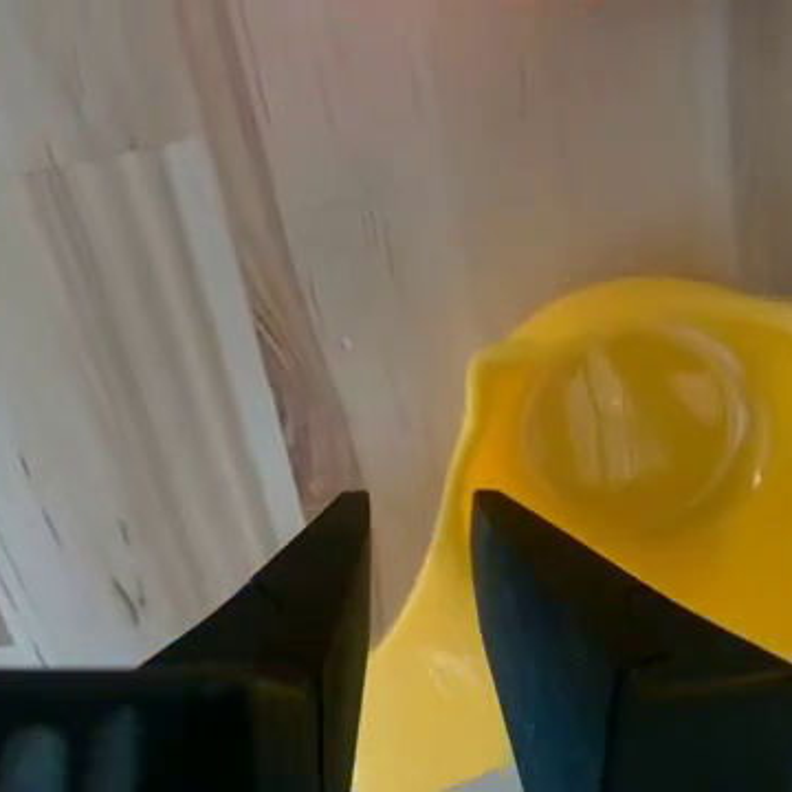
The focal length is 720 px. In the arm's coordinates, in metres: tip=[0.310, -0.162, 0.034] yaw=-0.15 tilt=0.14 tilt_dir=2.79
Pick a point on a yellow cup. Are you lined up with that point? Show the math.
Yellow cup: pixel (689, 518)
Where the gripper would land: (442, 425)
Error right in the picture ≈ 0.052 m
Error up in the picture ≈ -0.016 m
Picture right, in the arm's axes = (cos(yaw), sin(yaw)) = (cos(-0.15), sin(-0.15)) = (0.989, -0.149)
Picture up, in the arm's axes = (-sin(yaw), cos(yaw)) = (0.149, 0.989)
Move = error right × picture right + error up × picture up = 0.052 × (0.989, -0.149) + (-0.016) × (0.149, 0.989) = (0.049, -0.024) m
Goal = tip + move = (0.310, -0.162) + (0.049, -0.024) = (0.359, -0.186) m
Distance to move = √(0.049² + (-0.024)²) = 0.055 m
Lined up (within 0.02 m)? 0.055 ≥ 0.02, so no
